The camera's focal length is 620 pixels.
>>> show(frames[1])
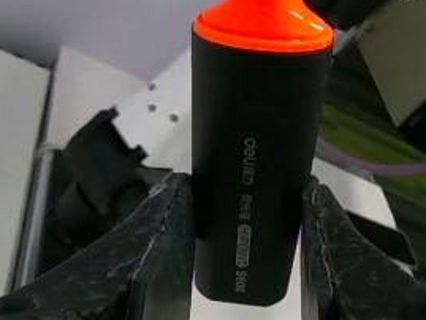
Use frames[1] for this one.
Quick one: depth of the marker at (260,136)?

0.127 meters

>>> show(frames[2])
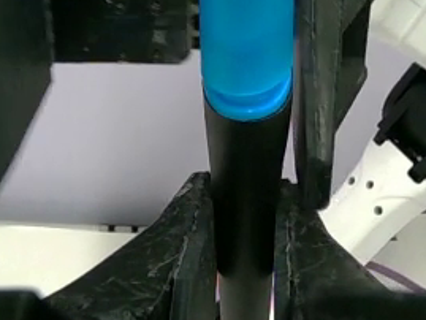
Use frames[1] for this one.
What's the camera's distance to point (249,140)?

0.128 meters

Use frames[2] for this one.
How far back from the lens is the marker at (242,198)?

0.125 meters

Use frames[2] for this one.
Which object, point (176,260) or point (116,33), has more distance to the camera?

point (116,33)

